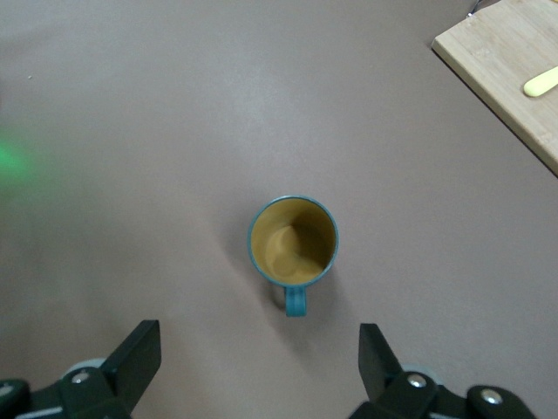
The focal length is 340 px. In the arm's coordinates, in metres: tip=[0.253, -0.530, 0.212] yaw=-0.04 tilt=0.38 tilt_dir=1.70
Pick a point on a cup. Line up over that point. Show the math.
Cup: pixel (293, 236)
Where the gripper would land: (287, 325)
Offset right in the image ≈ 0.009 m
Offset up in the image ≈ 0.100 m
Image right, in the arm's axes = (cos(yaw), sin(yaw)) = (cos(-0.04), sin(-0.04)) = (0.999, -0.040)
Image up, in the arm's axes = (-sin(yaw), cos(yaw)) = (0.040, 0.999)
Move = offset right · image right + offset up · image up = 0.009 · (0.999, -0.040) + 0.100 · (0.040, 0.999) = (0.013, 0.100) m
Target = tip + move = (0.253, -0.530) + (0.013, 0.100) = (0.266, -0.430) m
Length of the move = √(0.013² + 0.100²) = 0.101 m
Lined up before moving (within 0.02 m)? 0.101 ≥ 0.02, so no
